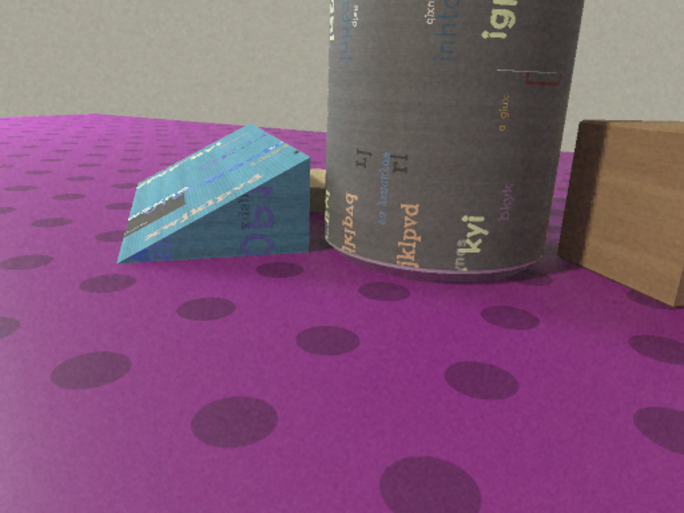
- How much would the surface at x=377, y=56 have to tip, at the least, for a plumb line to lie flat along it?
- 0 degrees
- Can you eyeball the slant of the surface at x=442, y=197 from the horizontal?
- 90 degrees
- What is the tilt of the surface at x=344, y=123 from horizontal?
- 90 degrees
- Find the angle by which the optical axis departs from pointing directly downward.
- 72 degrees
